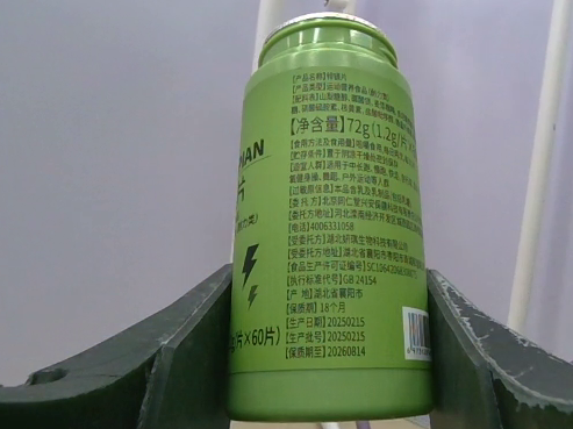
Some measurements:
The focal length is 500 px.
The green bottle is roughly 4.5 centimeters across.
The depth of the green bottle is 10.2 centimeters.
